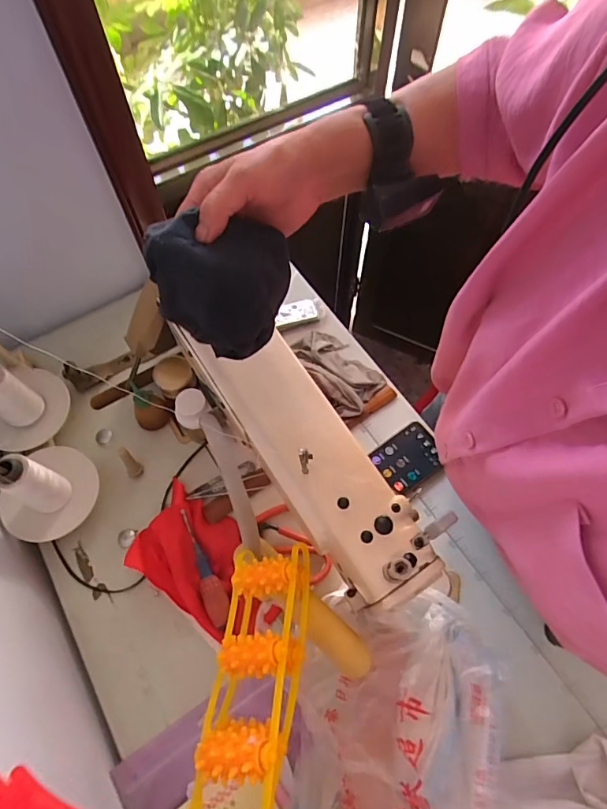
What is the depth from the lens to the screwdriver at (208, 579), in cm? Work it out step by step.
Edges: (184, 508), (224, 629)
True span across the line of sight ~ 16.1 cm
Span in the image = sqrt((224 - 184)**2 + (629 - 508)**2) = 127 px
Focal length ~ 460 px
Distance from the camera = focal length * true span / span in the image = 460 * 16.1 / 127 = 58.3 cm
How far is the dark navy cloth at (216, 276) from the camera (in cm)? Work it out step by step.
Edges: (235, 215), (235, 360)
True span across the line of sight ~ 11.6 cm
Span in the image = 360 - 215 = 145 px
Distance from the camera = focal length * true span / span in the image = 460 * 11.6 / 145 = 36.8 cm
